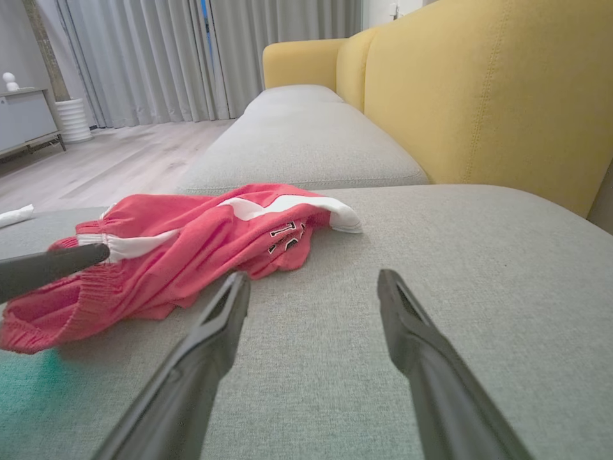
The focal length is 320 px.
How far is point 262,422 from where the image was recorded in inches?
6.64

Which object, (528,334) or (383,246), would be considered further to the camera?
(383,246)

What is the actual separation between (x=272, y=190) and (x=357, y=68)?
1.55 meters

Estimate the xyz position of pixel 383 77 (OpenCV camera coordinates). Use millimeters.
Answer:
(277, -547, 1172)

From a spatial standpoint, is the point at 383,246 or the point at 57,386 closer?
the point at 57,386

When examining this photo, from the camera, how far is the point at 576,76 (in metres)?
0.52

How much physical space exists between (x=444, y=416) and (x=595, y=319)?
0.25 meters

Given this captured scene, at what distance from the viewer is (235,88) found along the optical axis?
353.4 cm

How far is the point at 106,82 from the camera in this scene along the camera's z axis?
11.353 ft

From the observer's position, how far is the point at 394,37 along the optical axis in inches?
41.93

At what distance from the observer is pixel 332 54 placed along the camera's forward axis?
2568mm

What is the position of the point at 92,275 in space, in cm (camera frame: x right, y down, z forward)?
(-13.9, 3.0, 20.2)

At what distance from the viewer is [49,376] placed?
19.8 centimetres

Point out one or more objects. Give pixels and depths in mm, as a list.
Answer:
- yellow backrest (506, 96): 538 mm
- garment (187, 249): 236 mm

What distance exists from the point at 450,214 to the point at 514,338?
196 millimetres

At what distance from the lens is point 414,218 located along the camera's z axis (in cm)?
36.9

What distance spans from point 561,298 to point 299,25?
371.6 centimetres

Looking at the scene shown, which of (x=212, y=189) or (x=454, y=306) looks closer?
(x=454, y=306)
